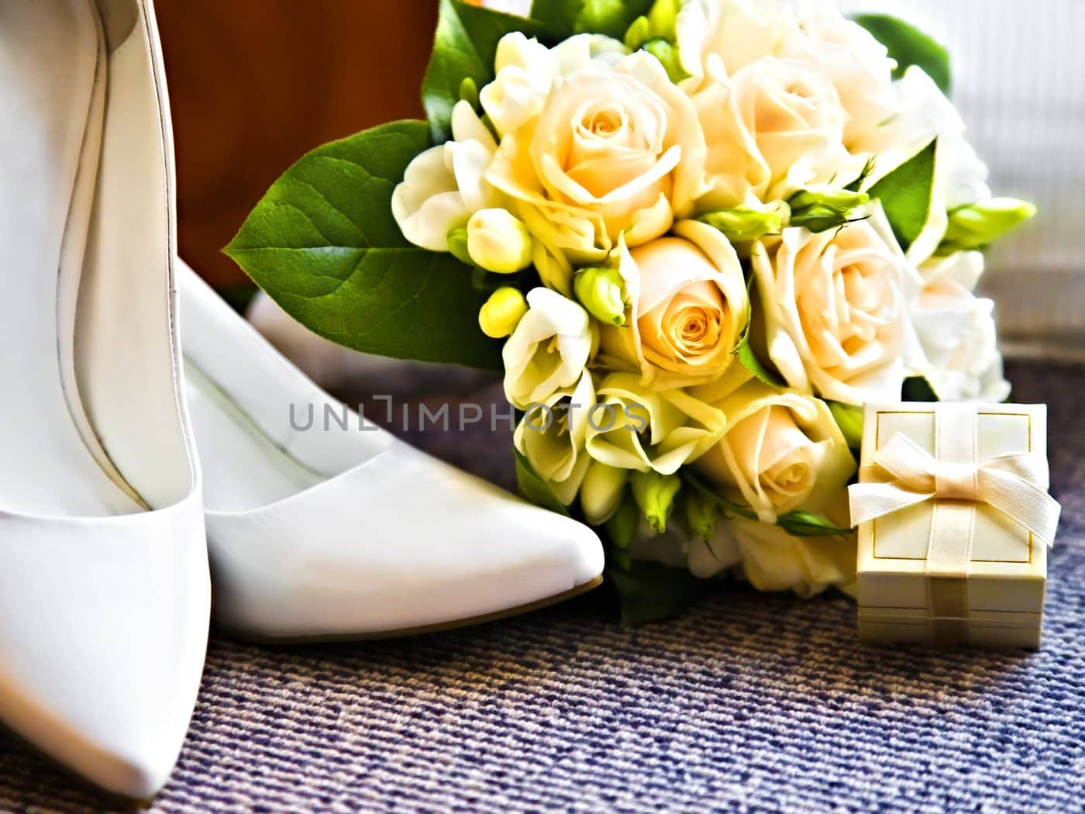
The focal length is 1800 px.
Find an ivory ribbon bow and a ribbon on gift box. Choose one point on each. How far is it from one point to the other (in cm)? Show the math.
Ivory ribbon bow: pixel (958, 484), depth ~ 46.2 cm
Ribbon on gift box: pixel (955, 502), depth ~ 46.4 cm
Offset in the image plane ~ 0.5 cm
Depth offset = 46.4 - 46.2 = 0.2 cm
Straight-line distance = sqrt(offset in the image plane**2 + depth offset**2) = sqrt(0.5**2 + 0.2**2) = 0.5 cm
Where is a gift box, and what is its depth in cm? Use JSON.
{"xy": [954, 522], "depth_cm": 45.7}
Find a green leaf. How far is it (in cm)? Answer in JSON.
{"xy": [361, 254], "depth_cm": 49.1}
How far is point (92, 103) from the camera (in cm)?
54.3
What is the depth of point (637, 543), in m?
0.501
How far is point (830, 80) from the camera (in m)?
0.486
